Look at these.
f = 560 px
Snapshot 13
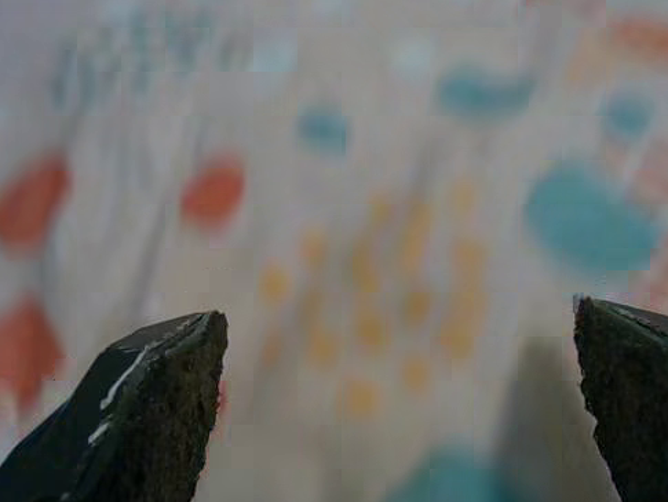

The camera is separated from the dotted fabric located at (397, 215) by 0.142 m.
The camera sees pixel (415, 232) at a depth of 0.139 m.
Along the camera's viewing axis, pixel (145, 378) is 0.074 m out.
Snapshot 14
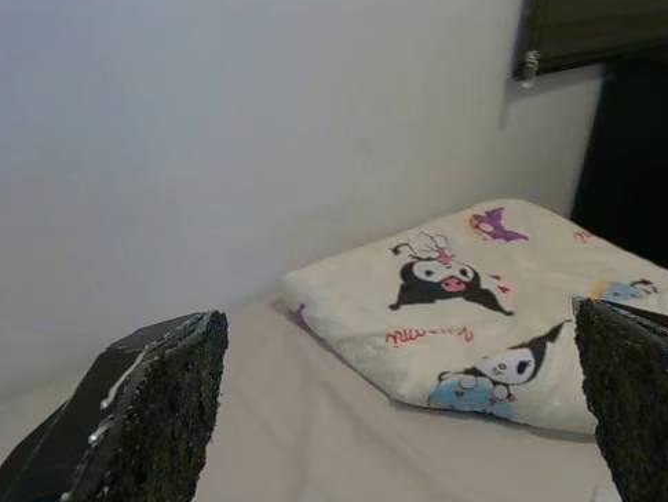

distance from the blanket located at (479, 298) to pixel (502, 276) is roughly 0.103 m
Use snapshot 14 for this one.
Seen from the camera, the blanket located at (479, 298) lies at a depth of 1.036 m.
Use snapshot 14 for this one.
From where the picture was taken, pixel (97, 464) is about 0.061 m away.
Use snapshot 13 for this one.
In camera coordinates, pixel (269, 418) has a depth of 0.119 m.
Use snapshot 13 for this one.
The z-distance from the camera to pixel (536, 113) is 0.158 m.
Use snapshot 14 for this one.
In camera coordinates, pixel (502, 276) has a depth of 1.109 m.
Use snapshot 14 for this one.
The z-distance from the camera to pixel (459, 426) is 0.824 m.
